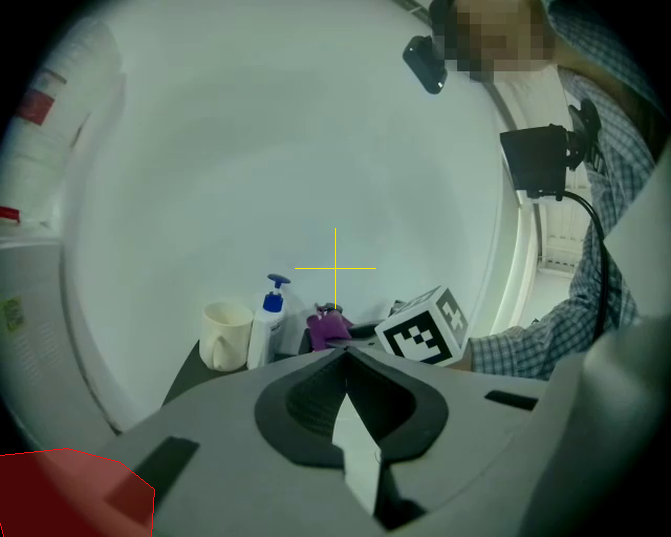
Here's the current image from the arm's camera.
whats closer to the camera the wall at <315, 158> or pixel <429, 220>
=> wall at <315, 158>
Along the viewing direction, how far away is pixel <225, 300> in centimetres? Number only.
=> 26.2
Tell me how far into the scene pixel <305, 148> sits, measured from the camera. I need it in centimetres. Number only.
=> 26.4
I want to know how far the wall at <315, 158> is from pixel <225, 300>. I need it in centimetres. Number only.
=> 32.6
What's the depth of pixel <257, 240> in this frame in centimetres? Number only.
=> 26.8
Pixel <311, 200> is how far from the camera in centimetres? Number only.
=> 29.1
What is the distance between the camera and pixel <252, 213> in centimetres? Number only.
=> 25.5
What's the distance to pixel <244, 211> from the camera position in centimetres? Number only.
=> 24.9
